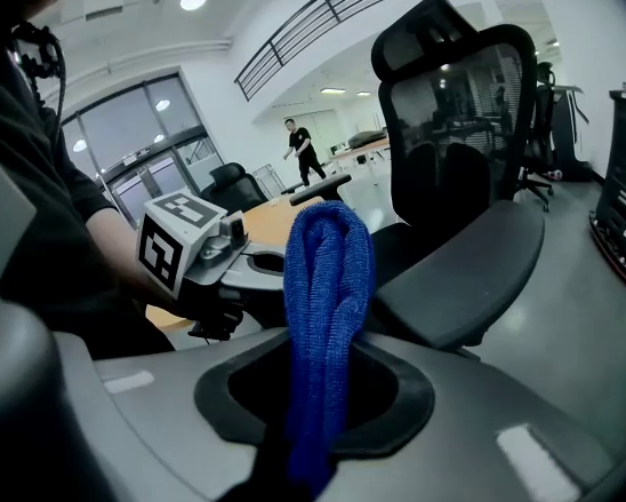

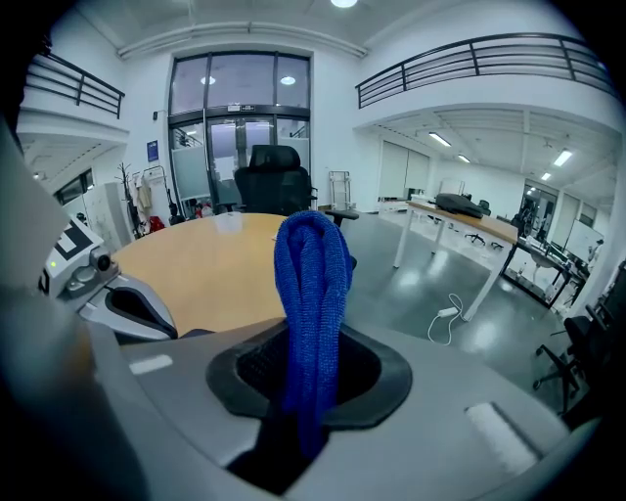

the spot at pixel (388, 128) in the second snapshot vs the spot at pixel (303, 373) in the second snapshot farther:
The spot at pixel (388, 128) in the second snapshot.
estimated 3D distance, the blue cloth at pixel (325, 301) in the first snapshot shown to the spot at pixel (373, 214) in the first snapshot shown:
6.8ft.
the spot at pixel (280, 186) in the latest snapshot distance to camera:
3.0ft.
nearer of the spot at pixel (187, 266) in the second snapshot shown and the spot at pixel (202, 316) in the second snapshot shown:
The spot at pixel (202, 316) in the second snapshot shown.
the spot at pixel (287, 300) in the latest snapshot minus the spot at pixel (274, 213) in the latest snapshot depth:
-2.8ft.
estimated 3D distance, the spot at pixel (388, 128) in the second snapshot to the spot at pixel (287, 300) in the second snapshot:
17.7ft.
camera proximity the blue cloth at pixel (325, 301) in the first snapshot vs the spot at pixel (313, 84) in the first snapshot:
The blue cloth at pixel (325, 301) in the first snapshot.
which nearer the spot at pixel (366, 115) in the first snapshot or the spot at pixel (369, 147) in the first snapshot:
The spot at pixel (369, 147) in the first snapshot.
